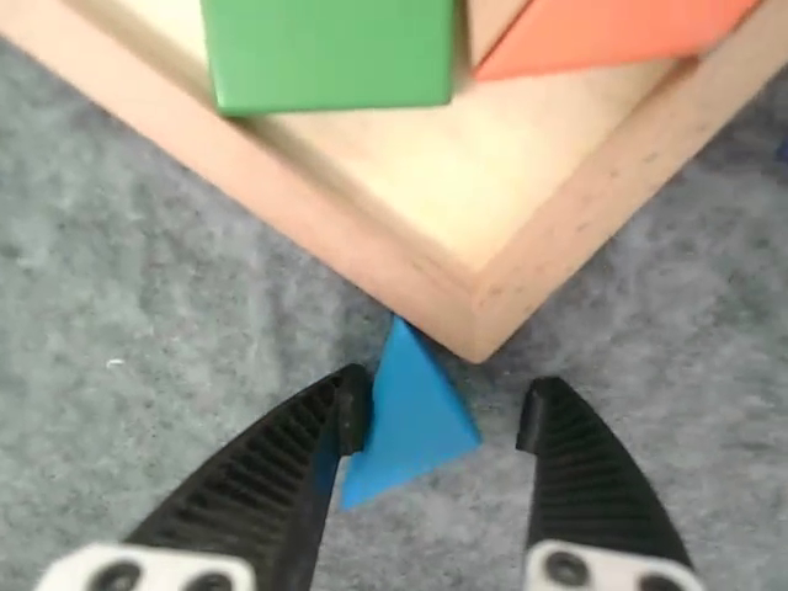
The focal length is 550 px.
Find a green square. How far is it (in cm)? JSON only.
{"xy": [326, 51], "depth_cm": 7.8}
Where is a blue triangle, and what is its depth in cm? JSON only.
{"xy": [413, 425], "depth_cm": 11.0}
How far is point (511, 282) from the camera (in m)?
0.10
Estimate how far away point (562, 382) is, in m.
0.11
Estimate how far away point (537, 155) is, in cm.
9.3
